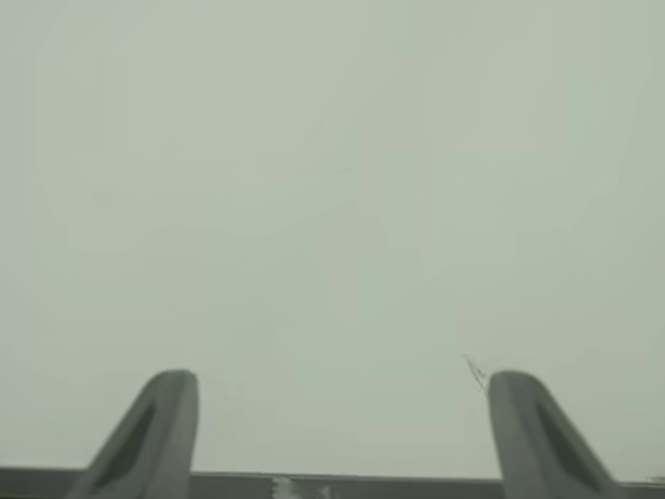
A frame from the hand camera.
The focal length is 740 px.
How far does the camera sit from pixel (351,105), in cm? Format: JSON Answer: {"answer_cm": 57.5}
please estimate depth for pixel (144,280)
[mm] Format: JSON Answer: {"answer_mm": 661}
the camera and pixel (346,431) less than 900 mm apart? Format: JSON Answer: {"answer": true}
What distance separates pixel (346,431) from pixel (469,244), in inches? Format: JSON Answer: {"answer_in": 9.0}
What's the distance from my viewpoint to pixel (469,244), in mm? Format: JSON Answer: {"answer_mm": 613}
